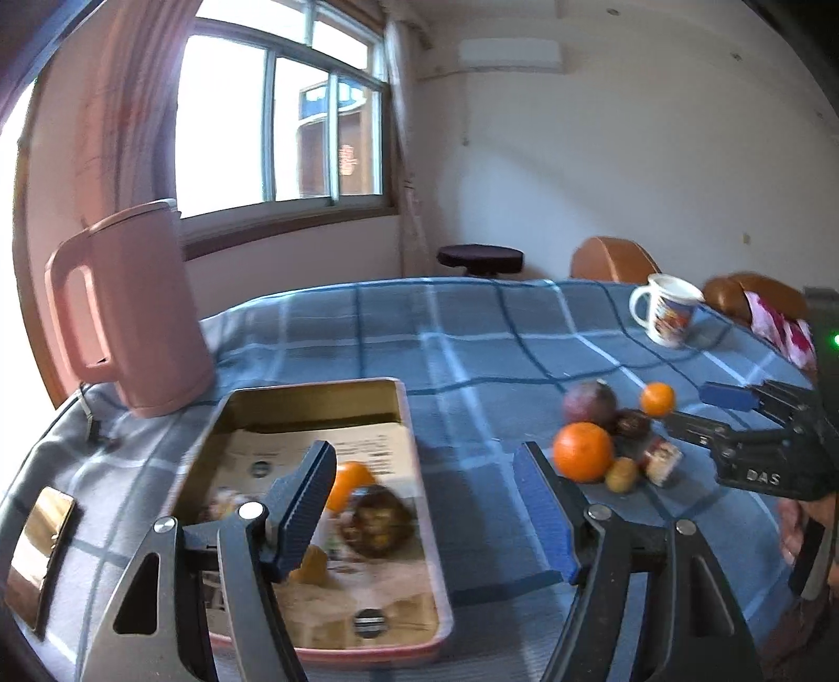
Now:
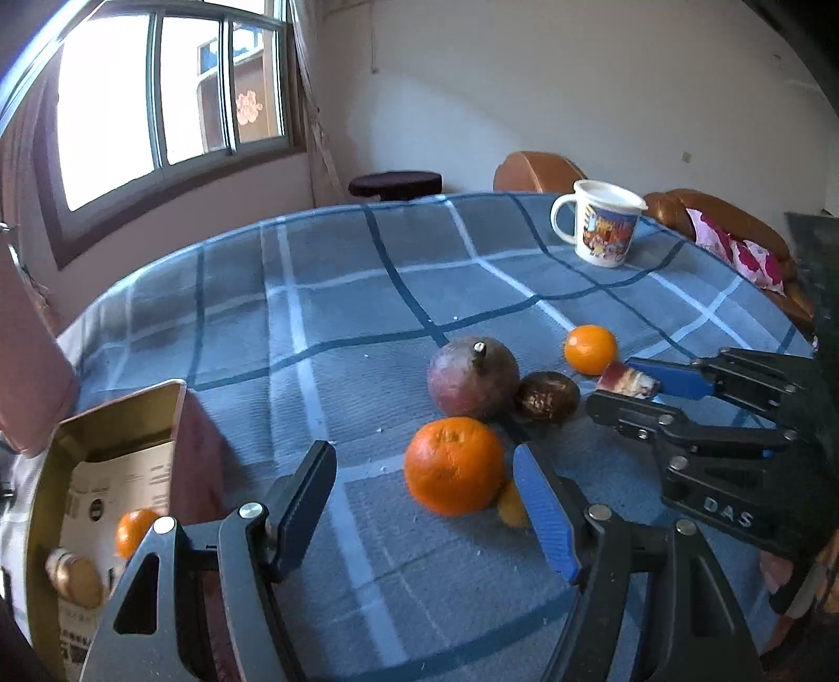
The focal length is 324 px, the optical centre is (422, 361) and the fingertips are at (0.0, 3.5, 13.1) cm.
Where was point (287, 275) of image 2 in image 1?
[436, 325]
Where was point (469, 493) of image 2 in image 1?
[595, 462]
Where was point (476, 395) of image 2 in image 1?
[596, 413]
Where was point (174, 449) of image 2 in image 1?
[400, 426]
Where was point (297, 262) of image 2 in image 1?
[443, 316]
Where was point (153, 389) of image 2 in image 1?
[363, 381]
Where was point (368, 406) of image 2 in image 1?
[520, 420]
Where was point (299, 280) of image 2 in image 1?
[446, 331]
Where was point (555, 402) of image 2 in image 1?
[640, 425]
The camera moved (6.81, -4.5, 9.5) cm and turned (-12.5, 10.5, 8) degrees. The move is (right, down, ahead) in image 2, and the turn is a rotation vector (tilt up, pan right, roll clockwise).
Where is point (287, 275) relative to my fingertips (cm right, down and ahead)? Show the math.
Match in image 1: (436, 325)
Lens distortion: too large to triangulate
Depth by eye ≈ 30.6 cm
Right of the camera ≈ -14.0 cm
Down from the camera ≈ -8.9 cm
Offset = (right, down, depth) - fingertips = (-14.0, -8.9, 30.6) - (0.0, 3.5, 13.1) = (-14.0, -12.4, 17.5) cm
Would closing now pinch that exact spot? no
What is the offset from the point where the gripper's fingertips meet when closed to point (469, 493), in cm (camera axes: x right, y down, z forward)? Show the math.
Match in image 1: (595, 462)
Lens distortion: noticeable, but triangulation still works here
Without the rotation = (595, 462) rotated by (12.5, -10.5, -8) degrees = (527, 366)
Shift in y = 366 - 493 = -127 px
Pixels from centre = 366 - 361 = 5 px
Depth = (focal length * move down - pixels from centre * move ahead) / shift = (324 * (-4.5) - 5 * 9.5) / (-127) = (-1458 - 47.5) / (-127) = -1505.5 / (-127) = 11.9 cm
Right of the camera ≈ 1.8 cm
Down from the camera ≈ 5.2 cm
Offset = (right, down, depth) - fingertips = (1.8, 5.2, 11.9) - (0.0, 3.5, 13.1) = (1.8, 1.7, -1.2) cm
Would closing now pinch that exact spot? maybe
